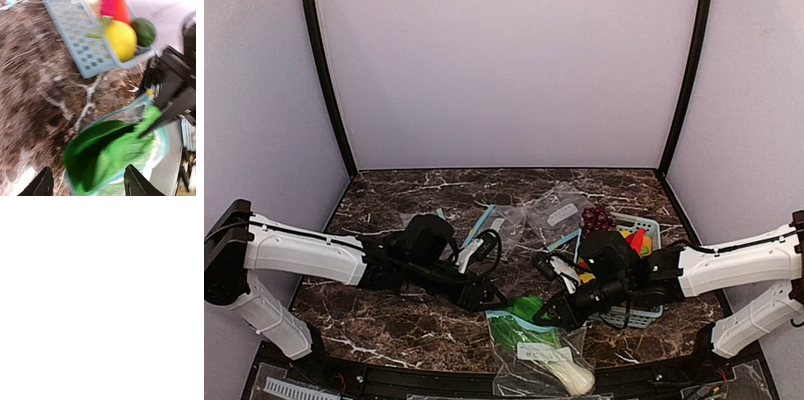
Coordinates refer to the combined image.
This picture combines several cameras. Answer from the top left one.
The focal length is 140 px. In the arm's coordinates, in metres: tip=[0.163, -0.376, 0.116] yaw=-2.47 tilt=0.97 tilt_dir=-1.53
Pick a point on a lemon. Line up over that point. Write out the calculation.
Lemon: at (122, 39)
Where the gripper would land: (65, 166)
Gap right in the image ≈ 0.073 m
Gap up in the image ≈ 0.164 m
Image right, in the arm's axes = (cos(yaw), sin(yaw)) = (cos(-2.47), sin(-2.47)) = (-0.783, -0.622)
Image up, in the arm's axes = (-sin(yaw), cos(yaw)) = (0.622, -0.783)
Move = gap right × image right + gap up × image up = 0.073 × (-0.783, -0.622) + 0.164 × (0.622, -0.783) = (0.045, -0.174) m
Goal = tip + move = (0.163, -0.376) + (0.045, -0.174) = (0.208, -0.550) m
Length of the move = √(0.045² + (-0.174)²) = 0.180 m
Lined up before moving (within 0.02 m)? 0.180 ≥ 0.02, so no
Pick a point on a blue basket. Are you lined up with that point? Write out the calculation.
Blue basket: at (81, 45)
Where the gripper would land: (65, 166)
Gap right in the image ≈ 0.044 m
Gap up in the image ≈ 0.172 m
Image right, in the arm's axes = (cos(yaw), sin(yaw)) = (cos(-2.47), sin(-2.47)) = (-0.783, -0.622)
Image up, in the arm's axes = (-sin(yaw), cos(yaw)) = (0.622, -0.783)
Move = gap right × image right + gap up × image up = 0.044 × (-0.783, -0.622) + 0.172 × (0.622, -0.783) = (0.073, -0.162) m
Goal = tip + move = (0.163, -0.376) + (0.073, -0.162) = (0.236, -0.538) m
Length of the move = √(0.073² + (-0.162)²) = 0.178 m
Lined up (within 0.02 m)? 0.178 ≥ 0.02, so no
